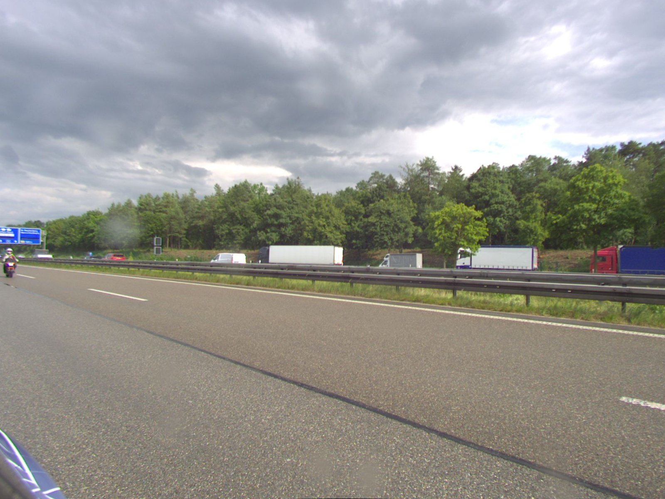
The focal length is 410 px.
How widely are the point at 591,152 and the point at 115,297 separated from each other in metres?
84.6

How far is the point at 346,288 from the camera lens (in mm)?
13881

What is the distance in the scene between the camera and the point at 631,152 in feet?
229

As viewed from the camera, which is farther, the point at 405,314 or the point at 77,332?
the point at 405,314

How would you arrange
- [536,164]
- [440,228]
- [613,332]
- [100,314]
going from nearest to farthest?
[613,332] → [100,314] → [440,228] → [536,164]

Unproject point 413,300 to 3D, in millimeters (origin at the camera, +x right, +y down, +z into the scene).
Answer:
(2303, 1398, 11688)

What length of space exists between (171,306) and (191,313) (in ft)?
5.13

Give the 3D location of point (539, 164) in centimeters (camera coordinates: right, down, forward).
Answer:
(3850, -1538, 7565)

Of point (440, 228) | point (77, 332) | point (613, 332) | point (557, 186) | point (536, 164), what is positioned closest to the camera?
point (613, 332)

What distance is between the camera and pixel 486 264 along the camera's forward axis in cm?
5281

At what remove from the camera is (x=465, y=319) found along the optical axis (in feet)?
28.7

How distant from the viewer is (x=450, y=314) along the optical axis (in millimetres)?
9470

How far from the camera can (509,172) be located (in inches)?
3084

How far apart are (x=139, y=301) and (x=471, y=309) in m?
9.95

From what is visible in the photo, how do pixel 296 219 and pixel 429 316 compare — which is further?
pixel 296 219

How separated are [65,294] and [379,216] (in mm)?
56500

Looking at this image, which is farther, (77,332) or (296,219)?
(296,219)

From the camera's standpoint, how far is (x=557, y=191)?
2558 inches

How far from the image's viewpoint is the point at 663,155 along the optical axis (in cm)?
6977

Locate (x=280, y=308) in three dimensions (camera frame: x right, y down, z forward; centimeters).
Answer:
(-138, 152, 1108)

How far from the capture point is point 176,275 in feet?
79.6

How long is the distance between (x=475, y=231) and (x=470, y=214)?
6.13ft

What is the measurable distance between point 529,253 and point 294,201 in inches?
1757
